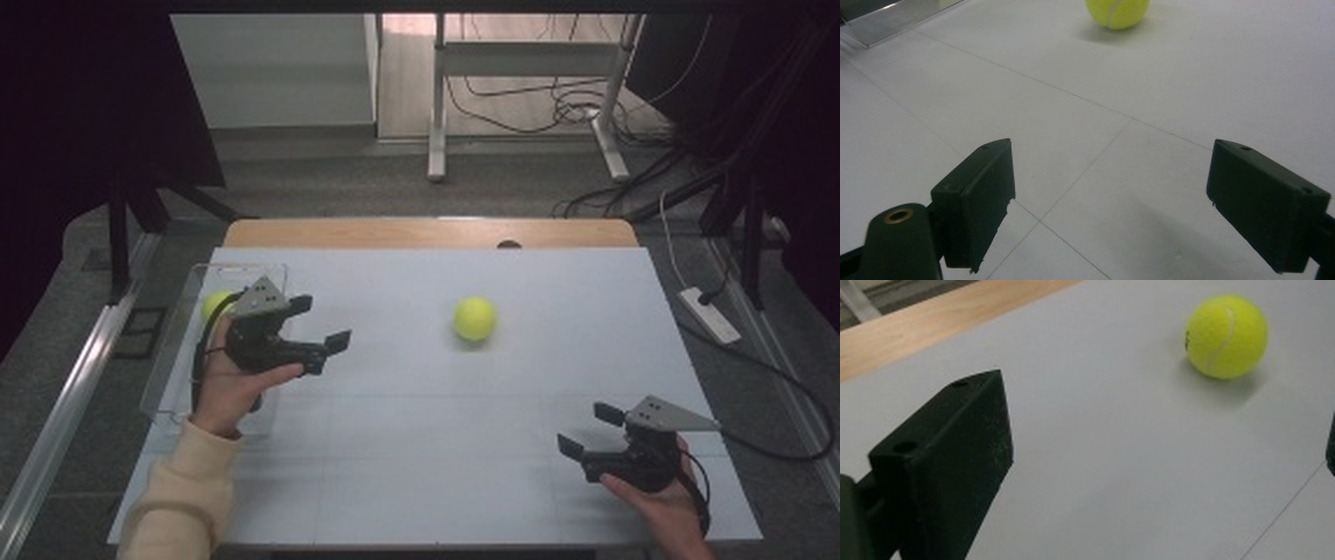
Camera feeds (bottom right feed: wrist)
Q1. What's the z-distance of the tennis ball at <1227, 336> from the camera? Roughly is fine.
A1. 292 mm

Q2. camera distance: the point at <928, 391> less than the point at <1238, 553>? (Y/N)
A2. N

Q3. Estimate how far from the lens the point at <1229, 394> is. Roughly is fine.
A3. 321 mm

